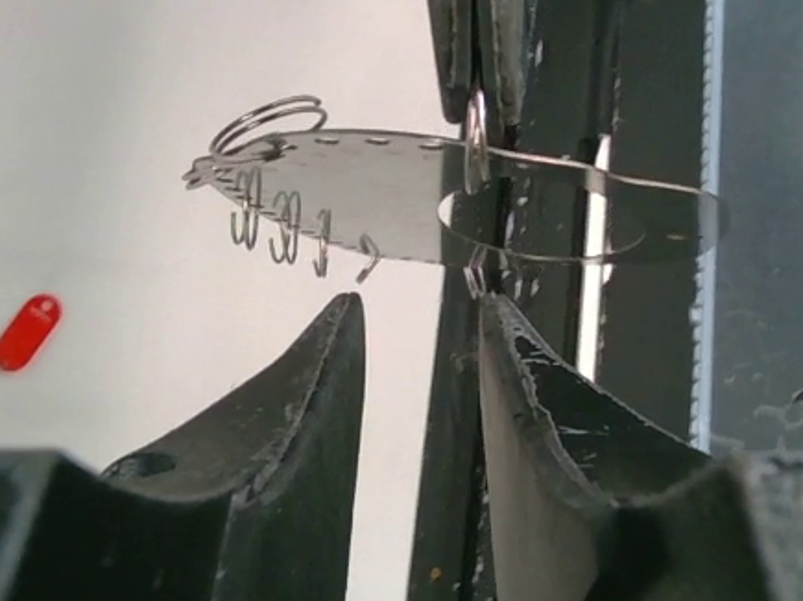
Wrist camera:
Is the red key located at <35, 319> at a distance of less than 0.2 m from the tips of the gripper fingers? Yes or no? No.
